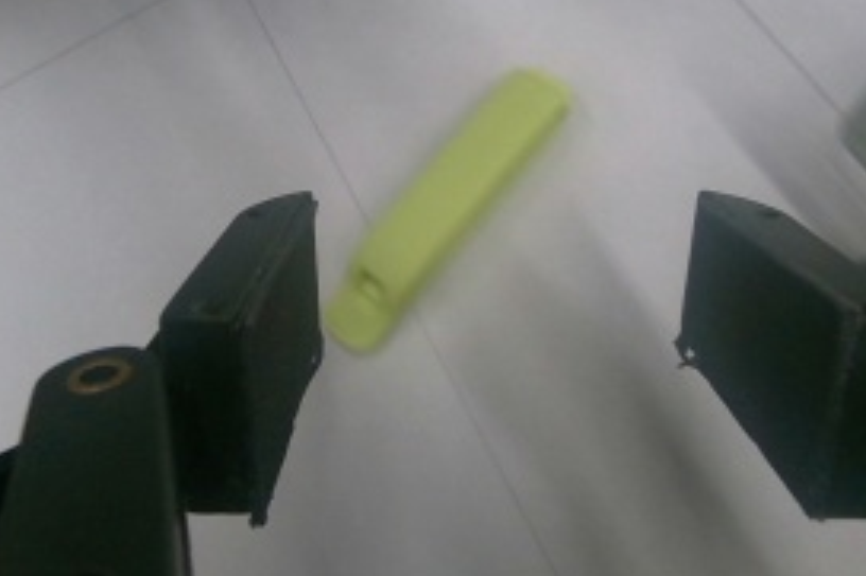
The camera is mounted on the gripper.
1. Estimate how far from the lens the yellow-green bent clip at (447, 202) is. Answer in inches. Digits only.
5.2
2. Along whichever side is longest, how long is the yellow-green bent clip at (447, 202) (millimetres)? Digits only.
66
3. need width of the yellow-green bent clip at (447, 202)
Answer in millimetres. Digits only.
14
